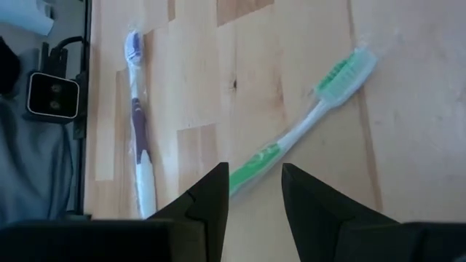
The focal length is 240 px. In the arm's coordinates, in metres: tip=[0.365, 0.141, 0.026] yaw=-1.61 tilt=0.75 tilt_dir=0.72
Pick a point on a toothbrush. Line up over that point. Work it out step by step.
Toothbrush: at (348, 75)
Where the gripper would land: (283, 171)
Offset right in the image ≈ 0.039 m
Offset up in the image ≈ 0.047 m
Image right, in the arm's axes = (cos(yaw), sin(yaw)) = (cos(-1.61), sin(-1.61)) = (-0.039, -0.999)
Image up, in the arm's axes = (-sin(yaw), cos(yaw)) = (0.999, -0.039)
Move = offset right * image right + offset up * image up = 0.039 * (-0.039, -0.999) + 0.047 * (0.999, -0.039) = (0.045, -0.041) m
New position = tip + move = (0.365, 0.141) + (0.045, -0.041) = (0.410, 0.100) m
Distance to move = sqrt(0.045^2 + (-0.041)^2) = 0.061 m
Already lined up (within 0.02 m)? 0.061 >= 0.02, so no
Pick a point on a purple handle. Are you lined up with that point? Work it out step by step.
Purple handle: at (138, 117)
Where the gripper would land: (283, 171)
Offset right in the image ≈ -0.126 m
Offset up in the image ≈ 0.045 m
Image right, in the arm's axes = (cos(yaw), sin(yaw)) = (cos(-1.61), sin(-1.61)) = (-0.039, -0.999)
Image up, in the arm's axes = (-sin(yaw), cos(yaw)) = (0.999, -0.039)
Move = offset right * image right + offset up * image up = -0.126 * (-0.039, -0.999) + 0.045 * (0.999, -0.039) = (0.050, 0.124) m
New position = tip + move = (0.365, 0.141) + (0.050, 0.124) = (0.415, 0.265) m
Distance to move = sqrt(0.050^2 + 0.124^2) = 0.134 m
Lined up (within 0.02 m)? 0.134 >= 0.02, so no
